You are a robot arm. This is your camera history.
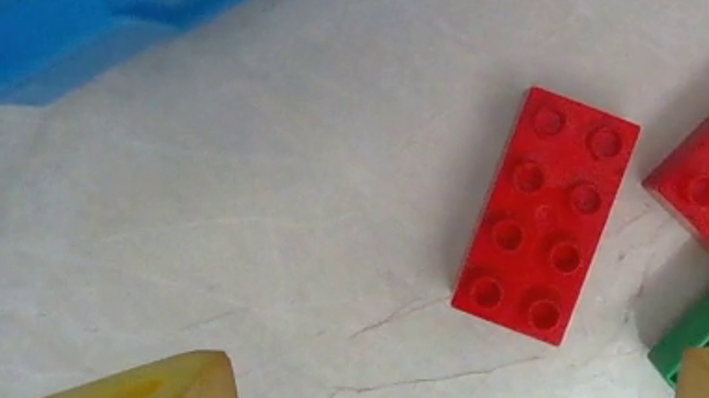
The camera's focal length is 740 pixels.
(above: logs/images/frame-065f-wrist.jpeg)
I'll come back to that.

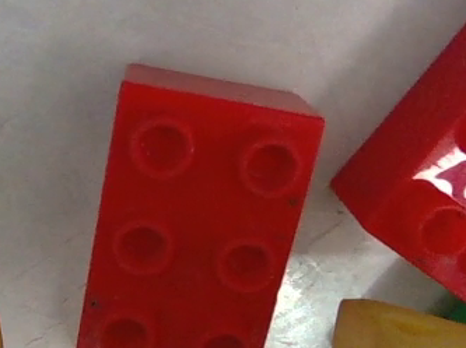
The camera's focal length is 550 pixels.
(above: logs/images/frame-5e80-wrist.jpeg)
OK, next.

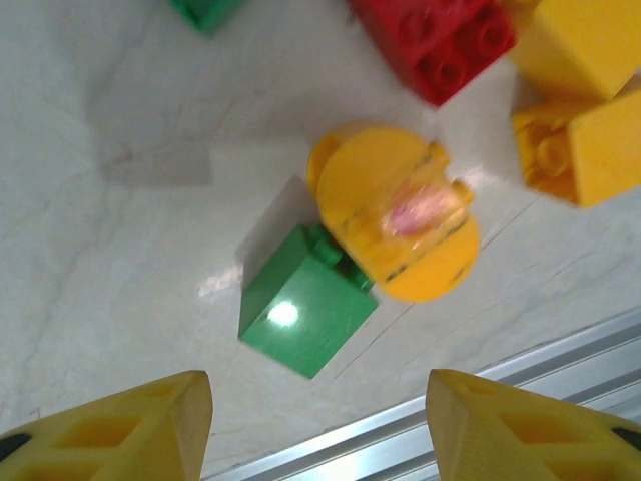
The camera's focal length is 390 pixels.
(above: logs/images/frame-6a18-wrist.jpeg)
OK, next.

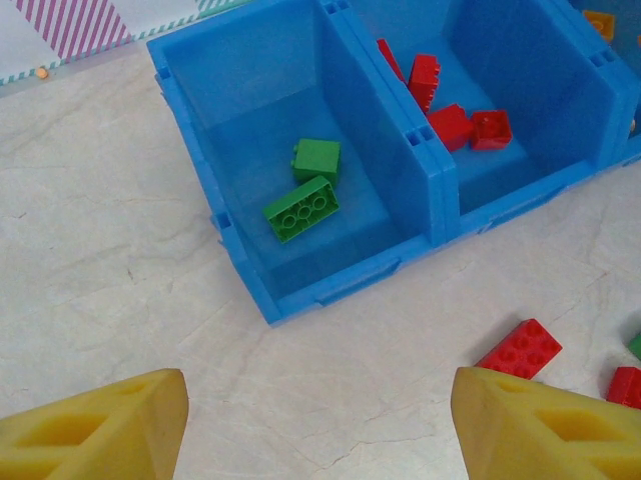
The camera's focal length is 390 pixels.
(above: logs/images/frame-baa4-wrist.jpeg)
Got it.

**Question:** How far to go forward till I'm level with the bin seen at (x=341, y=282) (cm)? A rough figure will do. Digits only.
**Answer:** 19

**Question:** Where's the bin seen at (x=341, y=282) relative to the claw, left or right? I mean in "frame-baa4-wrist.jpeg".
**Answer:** right

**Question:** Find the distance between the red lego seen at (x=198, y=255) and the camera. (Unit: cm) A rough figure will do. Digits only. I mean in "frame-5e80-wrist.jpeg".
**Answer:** 9

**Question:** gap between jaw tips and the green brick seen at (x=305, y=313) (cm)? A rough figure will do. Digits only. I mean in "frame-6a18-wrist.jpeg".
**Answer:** 4

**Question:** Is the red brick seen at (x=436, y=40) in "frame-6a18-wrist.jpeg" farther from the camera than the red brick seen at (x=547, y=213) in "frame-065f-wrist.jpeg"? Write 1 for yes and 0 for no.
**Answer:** 0

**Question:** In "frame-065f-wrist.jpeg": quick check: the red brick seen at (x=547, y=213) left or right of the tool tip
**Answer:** right

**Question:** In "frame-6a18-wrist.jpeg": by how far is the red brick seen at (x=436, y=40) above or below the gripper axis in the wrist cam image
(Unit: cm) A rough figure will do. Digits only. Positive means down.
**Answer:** -8

